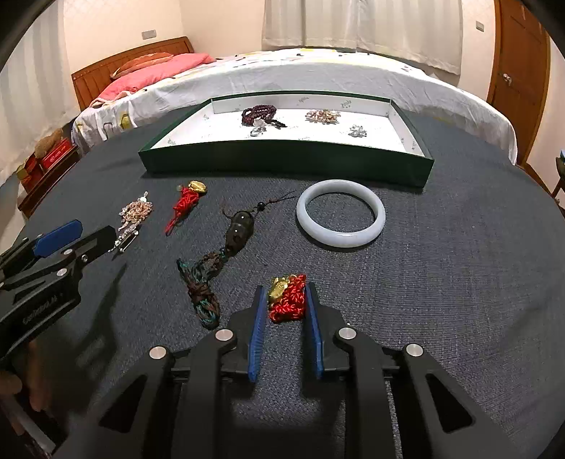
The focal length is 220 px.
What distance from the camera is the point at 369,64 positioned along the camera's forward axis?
44.2 centimetres

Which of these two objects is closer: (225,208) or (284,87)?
(225,208)

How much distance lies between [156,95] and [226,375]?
86.9cm

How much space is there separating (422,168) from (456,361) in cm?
15.8

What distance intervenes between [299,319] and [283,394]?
44 millimetres

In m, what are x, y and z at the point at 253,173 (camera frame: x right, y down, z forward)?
(-0.029, -0.055, 0.212)

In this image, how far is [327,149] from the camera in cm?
17.7

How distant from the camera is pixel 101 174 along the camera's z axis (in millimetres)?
280

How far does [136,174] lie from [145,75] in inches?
45.95

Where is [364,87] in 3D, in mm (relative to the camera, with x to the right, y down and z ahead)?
(191, -338, 421)

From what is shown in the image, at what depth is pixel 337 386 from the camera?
88mm

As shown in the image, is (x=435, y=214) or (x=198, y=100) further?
(x=198, y=100)

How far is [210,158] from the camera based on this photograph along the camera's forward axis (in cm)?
20.9

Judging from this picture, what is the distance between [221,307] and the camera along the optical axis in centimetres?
12.4

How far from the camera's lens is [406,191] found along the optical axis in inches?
7.11

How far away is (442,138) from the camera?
0.276 meters

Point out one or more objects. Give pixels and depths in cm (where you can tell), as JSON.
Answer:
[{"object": "pale jade bangle", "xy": [340, 218]}, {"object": "gold charm", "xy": [288, 298], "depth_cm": 11.8}, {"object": "green tray", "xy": [283, 162], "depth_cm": 19.8}, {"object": "dark bead tassel", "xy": [232, 241], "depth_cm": 14.6}]

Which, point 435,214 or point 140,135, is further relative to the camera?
point 140,135
